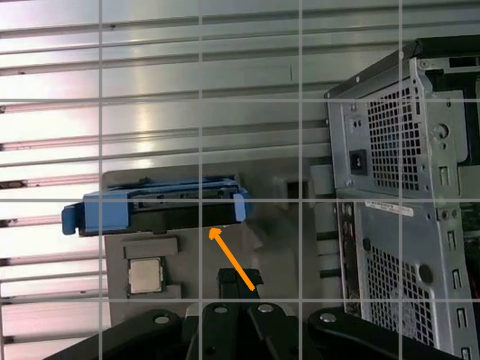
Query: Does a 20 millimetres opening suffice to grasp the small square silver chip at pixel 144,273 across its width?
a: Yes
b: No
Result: b
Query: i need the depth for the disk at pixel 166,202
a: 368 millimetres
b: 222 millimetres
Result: b
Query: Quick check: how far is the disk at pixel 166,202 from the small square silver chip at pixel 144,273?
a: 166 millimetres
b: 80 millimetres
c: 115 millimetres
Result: a
